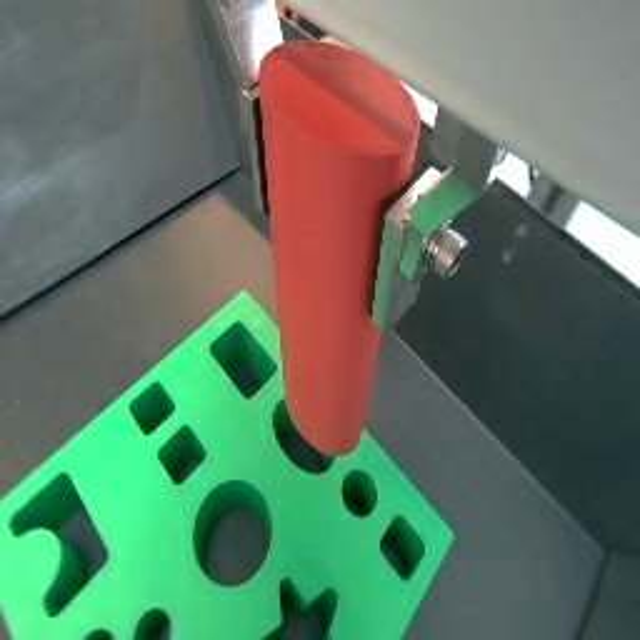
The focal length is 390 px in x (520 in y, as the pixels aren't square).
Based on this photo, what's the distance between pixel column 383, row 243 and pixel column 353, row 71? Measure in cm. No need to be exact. Best guess: 5 cm.
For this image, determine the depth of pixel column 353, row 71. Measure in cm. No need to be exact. Approximately 13 cm.
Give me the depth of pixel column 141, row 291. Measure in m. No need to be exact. Its depth is about 0.41 m.
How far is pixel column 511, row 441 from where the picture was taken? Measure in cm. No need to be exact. Approximately 36 cm.
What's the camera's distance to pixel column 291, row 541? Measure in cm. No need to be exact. I'd estimate 26 cm.
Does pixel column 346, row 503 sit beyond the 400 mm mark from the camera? Nope
